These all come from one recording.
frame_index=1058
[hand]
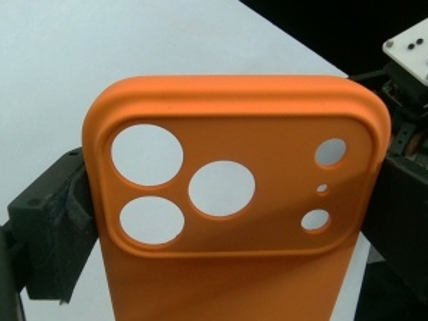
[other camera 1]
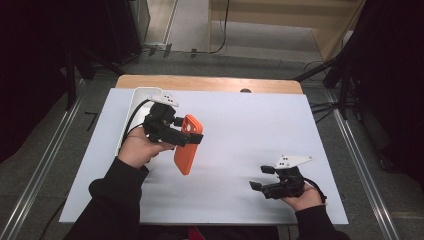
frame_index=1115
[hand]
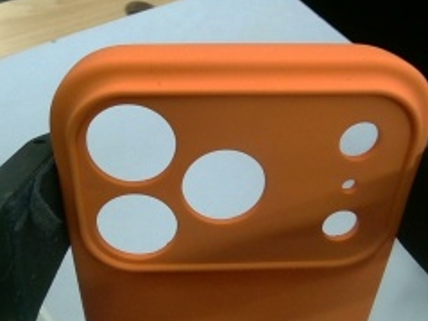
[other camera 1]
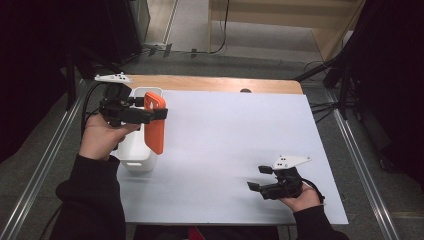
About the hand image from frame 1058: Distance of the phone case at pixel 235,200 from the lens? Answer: 0.316 m
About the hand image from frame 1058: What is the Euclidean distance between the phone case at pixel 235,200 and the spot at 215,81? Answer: 0.260 m
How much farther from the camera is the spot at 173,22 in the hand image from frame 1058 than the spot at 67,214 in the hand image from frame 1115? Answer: 0.352 m
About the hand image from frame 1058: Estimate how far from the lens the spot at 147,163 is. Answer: 0.301 m
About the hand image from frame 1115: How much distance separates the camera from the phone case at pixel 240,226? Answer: 0.077 m
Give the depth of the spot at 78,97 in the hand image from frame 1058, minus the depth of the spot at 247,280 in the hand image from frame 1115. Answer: 0.226 m
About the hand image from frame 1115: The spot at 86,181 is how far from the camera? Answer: 0.070 m
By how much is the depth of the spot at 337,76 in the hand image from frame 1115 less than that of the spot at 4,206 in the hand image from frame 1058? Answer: 0.169 m
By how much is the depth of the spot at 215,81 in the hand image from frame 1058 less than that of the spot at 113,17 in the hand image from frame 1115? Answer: 0.435 m
